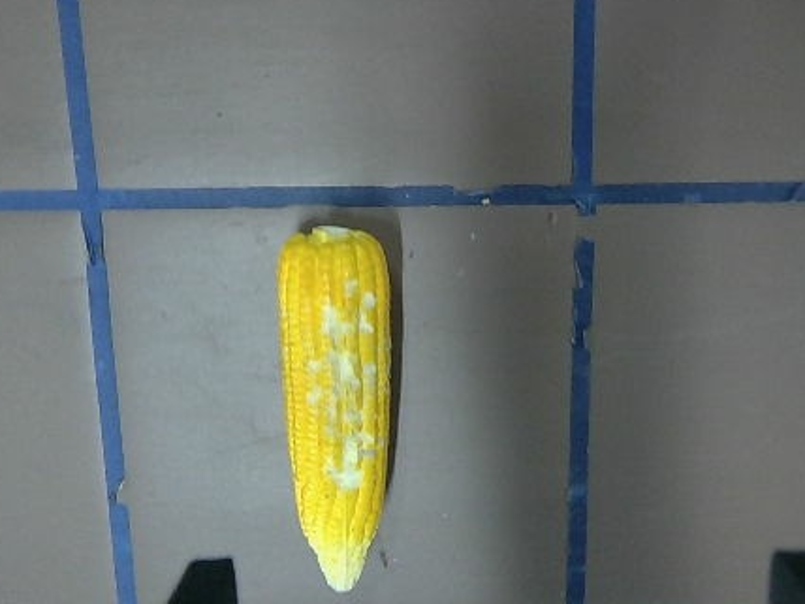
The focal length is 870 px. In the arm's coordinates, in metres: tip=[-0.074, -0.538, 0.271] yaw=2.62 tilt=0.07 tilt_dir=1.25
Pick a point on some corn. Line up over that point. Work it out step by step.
Corn: at (333, 281)
Where the gripper would land: (449, 276)
Offset right in the image ≈ -0.052 m
Offset up in the image ≈ 0.008 m
Image right, in the arm's axes = (cos(yaw), sin(yaw)) = (cos(2.62), sin(2.62)) = (-0.867, 0.498)
Image up, in the arm's axes = (-sin(yaw), cos(yaw)) = (-0.498, -0.867)
Move = offset right × image right + offset up × image up = -0.052 × (-0.867, 0.498) + 0.008 × (-0.498, -0.867) = (0.041, -0.033) m
Goal = tip + move = (-0.074, -0.538) + (0.041, -0.033) = (-0.033, -0.571) m
Distance to move = √(0.041² + (-0.033)²) = 0.053 m
Already lined up (within 0.02 m)? 0.053 ≥ 0.02, so no
